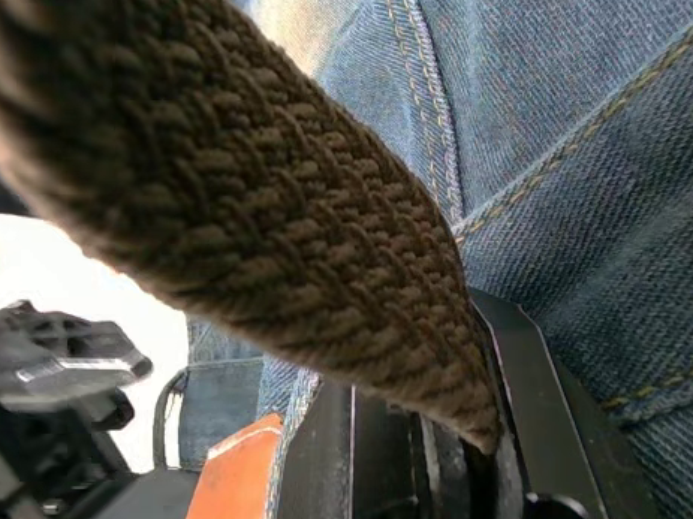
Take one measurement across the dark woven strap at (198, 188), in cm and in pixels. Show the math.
Physical size ≈ 2.6 cm
Edge pixels: (115, 267), (312, 82)
Apparent size = √((312 - 115)² + (267 - 82)²) = 270 px
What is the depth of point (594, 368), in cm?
8.3
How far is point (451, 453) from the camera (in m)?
0.06
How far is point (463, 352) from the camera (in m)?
0.07
